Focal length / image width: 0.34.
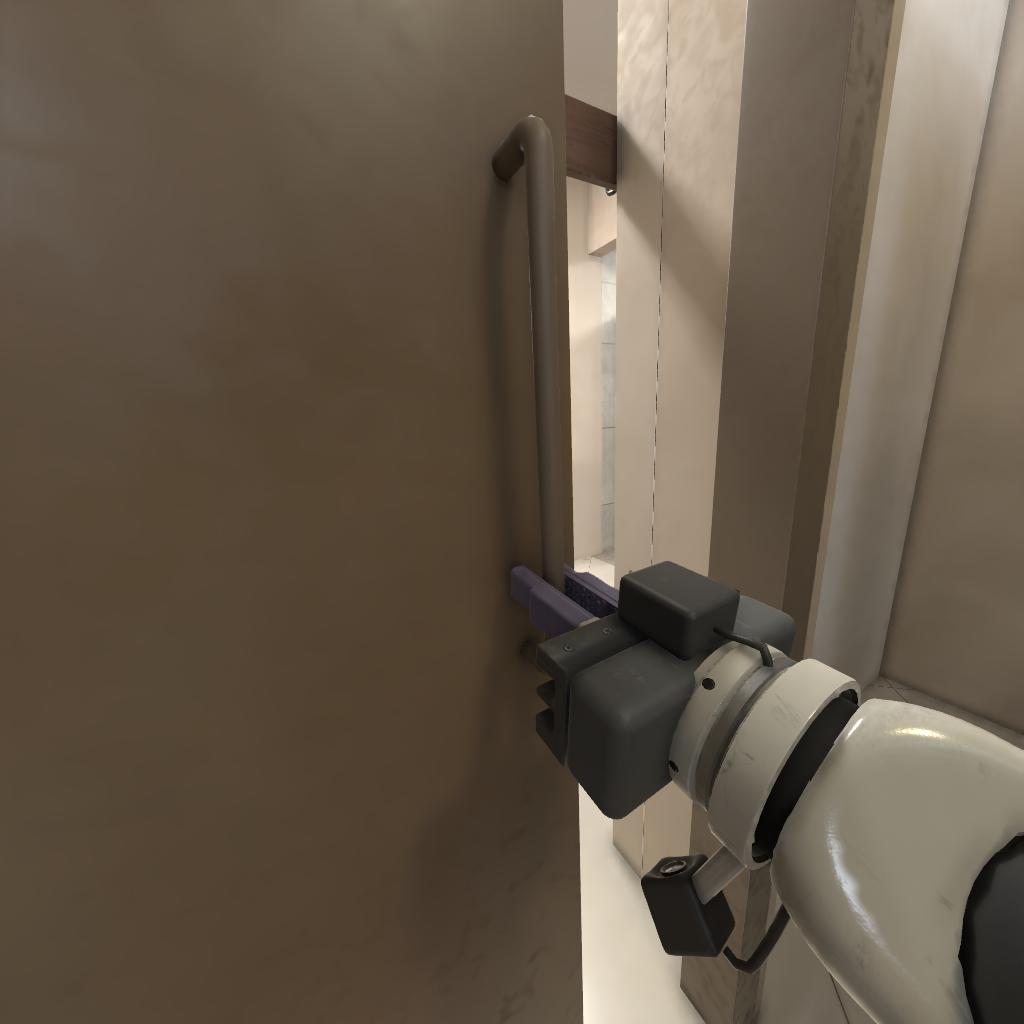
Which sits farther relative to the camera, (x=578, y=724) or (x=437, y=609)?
(x=437, y=609)

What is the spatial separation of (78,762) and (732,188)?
2.628ft

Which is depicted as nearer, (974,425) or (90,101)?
(90,101)

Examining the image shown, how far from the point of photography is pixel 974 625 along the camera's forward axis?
1328 mm

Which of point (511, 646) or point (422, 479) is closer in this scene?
point (422, 479)

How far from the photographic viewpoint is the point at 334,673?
0.216 m

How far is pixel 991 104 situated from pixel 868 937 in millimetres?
2117

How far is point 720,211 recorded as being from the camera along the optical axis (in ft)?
1.736

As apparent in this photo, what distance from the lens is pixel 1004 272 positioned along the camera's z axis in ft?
3.787

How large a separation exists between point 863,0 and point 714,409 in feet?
1.260

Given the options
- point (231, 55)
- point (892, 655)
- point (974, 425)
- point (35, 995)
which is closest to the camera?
point (231, 55)

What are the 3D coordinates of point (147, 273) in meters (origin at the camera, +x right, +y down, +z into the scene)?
(-0.144, -0.094, 0.152)

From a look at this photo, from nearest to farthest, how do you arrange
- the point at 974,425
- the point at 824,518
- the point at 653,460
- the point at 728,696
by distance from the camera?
the point at 728,696 < the point at 824,518 < the point at 653,460 < the point at 974,425

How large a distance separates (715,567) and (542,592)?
1.391ft

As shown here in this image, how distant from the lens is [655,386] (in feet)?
2.191

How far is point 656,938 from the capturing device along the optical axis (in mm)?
835

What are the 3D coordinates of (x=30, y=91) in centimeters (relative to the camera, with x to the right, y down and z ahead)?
(-16.3, -14.2, 13.0)

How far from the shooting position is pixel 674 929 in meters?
0.150

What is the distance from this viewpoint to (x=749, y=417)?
0.469 meters

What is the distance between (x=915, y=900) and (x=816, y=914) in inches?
0.85

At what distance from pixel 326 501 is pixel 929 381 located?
189.3 cm

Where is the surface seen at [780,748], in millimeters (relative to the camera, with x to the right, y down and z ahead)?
(75, 66, 108)

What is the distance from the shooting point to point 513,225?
0.221 m
